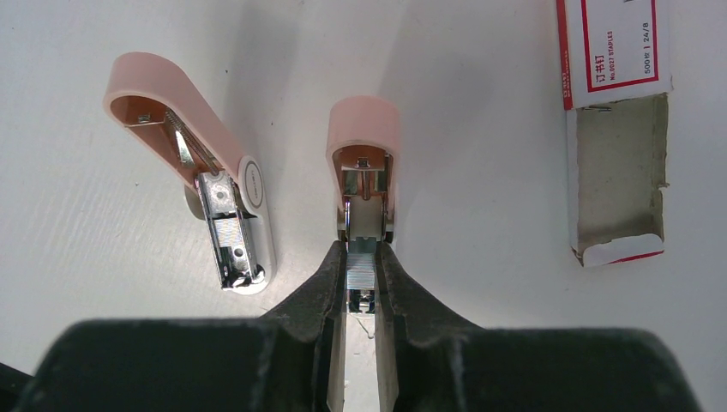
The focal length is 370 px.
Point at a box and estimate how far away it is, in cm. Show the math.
Pixel: (614, 39)
Endpoints: (567, 133), (666, 129)
Size in pixels = sqrt((666 - 567)^2 + (133 - 129)^2) = 99 px
Physical size: about 4.0 cm
Distance from the camera = focal length * physical size / size in pixels = 370 * 4.0 / 99 = 14.9 cm
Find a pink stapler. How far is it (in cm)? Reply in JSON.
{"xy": [155, 103], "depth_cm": 11.1}
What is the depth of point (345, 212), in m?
0.148
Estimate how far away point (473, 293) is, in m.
0.179
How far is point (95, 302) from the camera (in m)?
0.187
